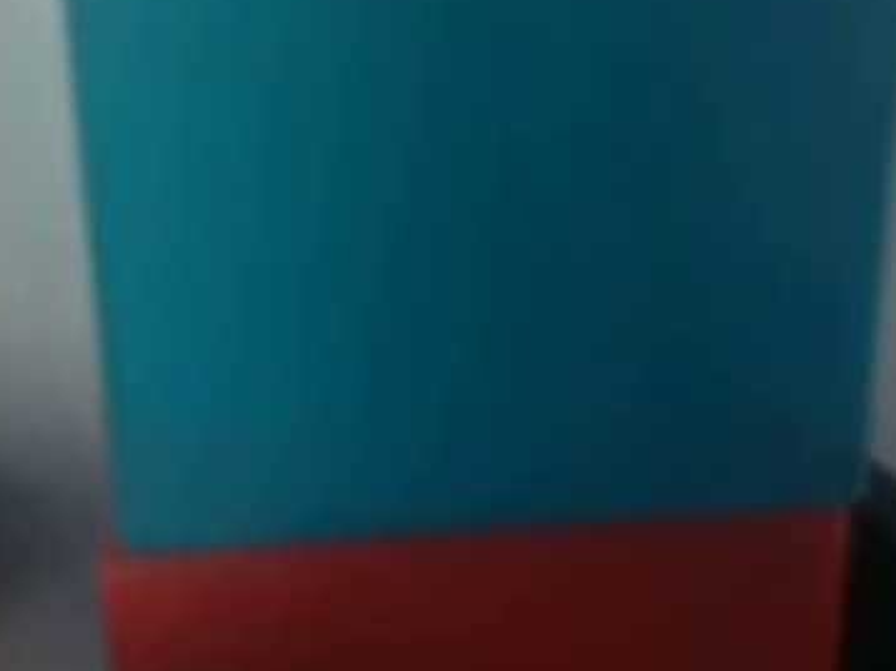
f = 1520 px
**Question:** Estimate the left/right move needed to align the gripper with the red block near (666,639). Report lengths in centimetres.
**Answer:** 1.9 centimetres right.

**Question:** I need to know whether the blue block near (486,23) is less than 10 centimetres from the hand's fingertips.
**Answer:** Yes.

